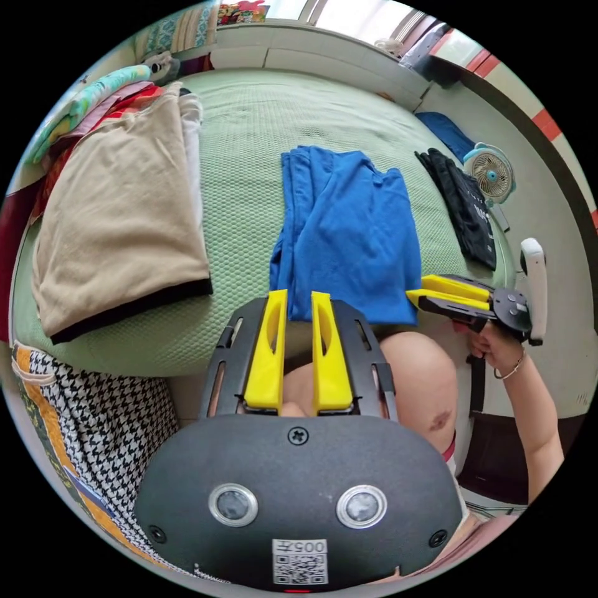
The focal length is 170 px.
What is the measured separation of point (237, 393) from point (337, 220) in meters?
0.266

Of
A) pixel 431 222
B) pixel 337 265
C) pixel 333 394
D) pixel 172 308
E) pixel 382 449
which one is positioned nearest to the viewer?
pixel 382 449

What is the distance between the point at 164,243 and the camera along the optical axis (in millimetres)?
151

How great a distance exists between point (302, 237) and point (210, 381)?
0.695 feet

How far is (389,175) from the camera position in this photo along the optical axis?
29.4cm

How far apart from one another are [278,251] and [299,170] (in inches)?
6.30

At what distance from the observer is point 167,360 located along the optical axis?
19.8 centimetres

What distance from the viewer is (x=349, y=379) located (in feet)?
0.234

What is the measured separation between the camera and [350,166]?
0.263 metres

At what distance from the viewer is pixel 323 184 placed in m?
0.253

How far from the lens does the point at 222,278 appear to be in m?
0.215

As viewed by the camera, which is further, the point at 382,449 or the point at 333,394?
the point at 333,394

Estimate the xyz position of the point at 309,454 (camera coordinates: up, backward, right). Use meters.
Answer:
(-0.046, -0.042, 0.003)

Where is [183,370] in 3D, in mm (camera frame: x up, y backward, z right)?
(-98, -215, -174)

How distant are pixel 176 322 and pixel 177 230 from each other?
115mm

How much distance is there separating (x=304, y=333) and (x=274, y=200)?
0.211 meters

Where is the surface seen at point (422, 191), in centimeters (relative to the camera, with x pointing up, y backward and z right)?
(30.4, -34.1, 33.0)

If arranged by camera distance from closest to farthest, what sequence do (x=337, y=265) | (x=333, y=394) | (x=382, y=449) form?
(x=382, y=449) < (x=333, y=394) < (x=337, y=265)

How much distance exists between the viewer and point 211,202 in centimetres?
21.5

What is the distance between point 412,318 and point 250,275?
0.258 metres

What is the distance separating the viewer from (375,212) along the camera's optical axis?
0.893ft

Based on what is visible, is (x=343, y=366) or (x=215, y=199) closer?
(x=343, y=366)
